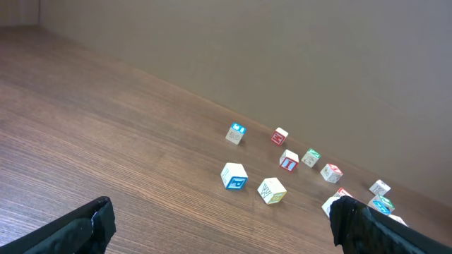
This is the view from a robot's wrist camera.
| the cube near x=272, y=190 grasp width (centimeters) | 3.9 |
